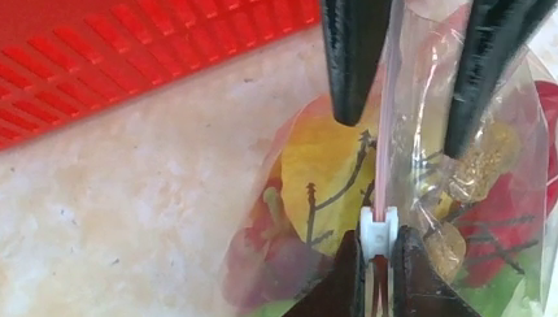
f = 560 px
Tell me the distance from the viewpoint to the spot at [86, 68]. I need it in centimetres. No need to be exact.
38
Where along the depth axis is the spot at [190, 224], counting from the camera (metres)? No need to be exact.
0.40
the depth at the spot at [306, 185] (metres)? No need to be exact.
0.25
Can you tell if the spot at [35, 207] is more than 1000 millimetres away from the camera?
Nope.
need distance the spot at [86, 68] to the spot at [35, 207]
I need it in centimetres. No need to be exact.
12
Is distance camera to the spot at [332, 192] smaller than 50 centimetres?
Yep.
